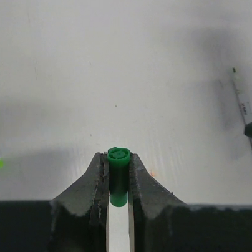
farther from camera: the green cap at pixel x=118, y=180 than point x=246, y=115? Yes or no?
No.
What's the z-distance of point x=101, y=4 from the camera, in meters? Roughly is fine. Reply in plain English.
Point x=101, y=4 appears at a camera distance of 0.25 m.
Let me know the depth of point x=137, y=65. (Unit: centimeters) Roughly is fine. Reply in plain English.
From the viewpoint of this photo, point x=137, y=65 is 26 cm away.
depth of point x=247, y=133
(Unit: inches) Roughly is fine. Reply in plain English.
Looking through the camera, point x=247, y=133 is about 10 in away.
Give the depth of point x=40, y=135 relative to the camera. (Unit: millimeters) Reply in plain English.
Along the camera's viewing axis, point x=40, y=135 is 201 mm out.
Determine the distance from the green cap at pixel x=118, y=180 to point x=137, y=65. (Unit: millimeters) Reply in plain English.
A straight line from the green cap at pixel x=118, y=180 to point x=137, y=65 would be 156 mm long.
